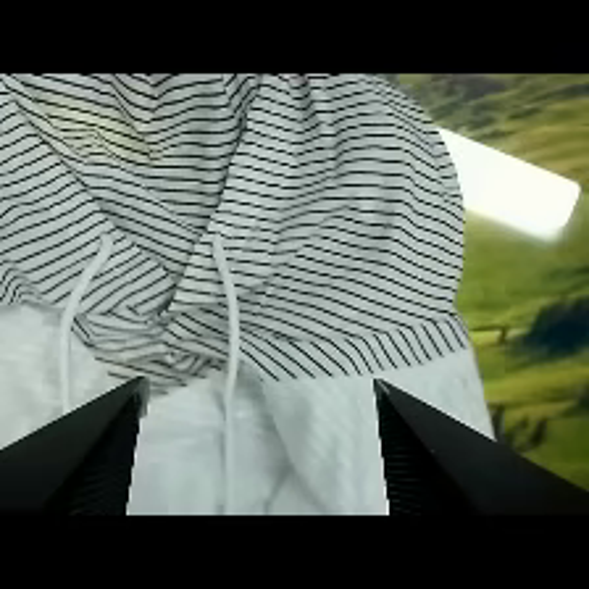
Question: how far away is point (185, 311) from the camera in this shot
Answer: ~11.2 in

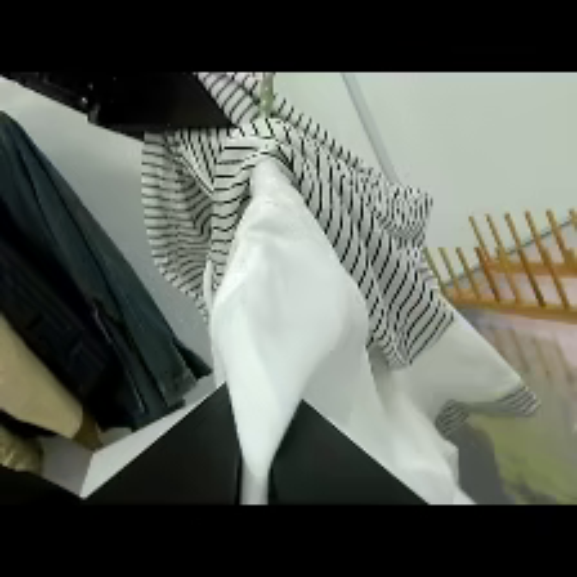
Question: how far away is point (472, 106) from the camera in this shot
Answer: ~43.0 in

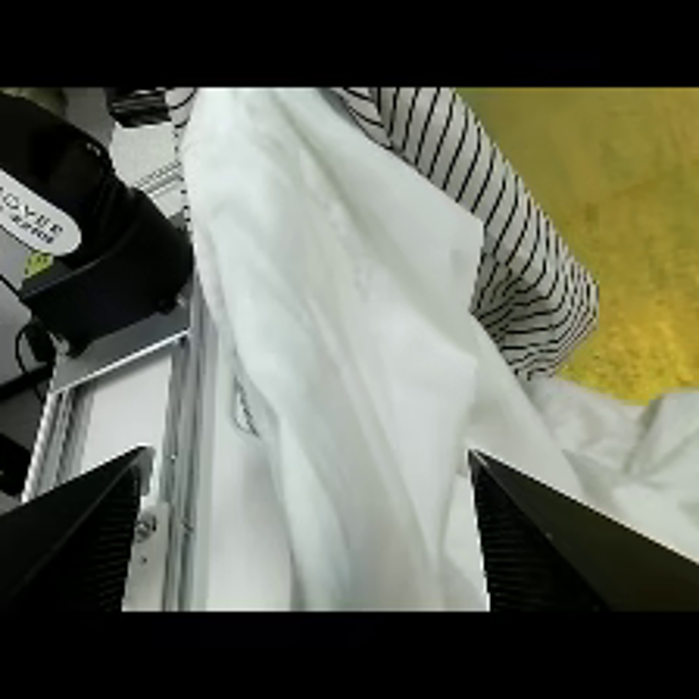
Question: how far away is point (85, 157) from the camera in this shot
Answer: ~23.6 in

